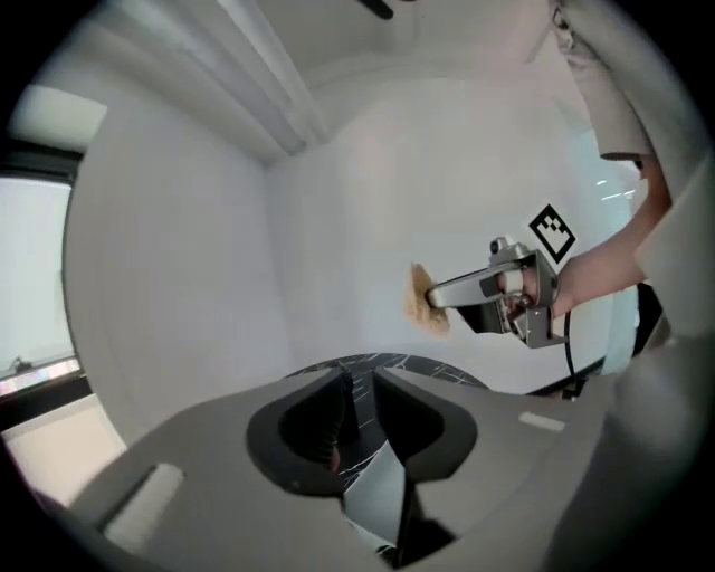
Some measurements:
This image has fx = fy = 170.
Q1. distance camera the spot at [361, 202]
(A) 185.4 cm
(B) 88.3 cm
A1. B

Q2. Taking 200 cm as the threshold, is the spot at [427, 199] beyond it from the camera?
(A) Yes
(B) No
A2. B

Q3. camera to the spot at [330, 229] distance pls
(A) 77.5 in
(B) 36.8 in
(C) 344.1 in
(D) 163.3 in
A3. B

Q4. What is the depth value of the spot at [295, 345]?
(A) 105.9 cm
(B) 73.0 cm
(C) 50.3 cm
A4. A

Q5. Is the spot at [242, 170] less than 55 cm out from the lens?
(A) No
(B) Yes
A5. A

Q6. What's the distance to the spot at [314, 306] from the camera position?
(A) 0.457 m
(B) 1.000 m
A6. B

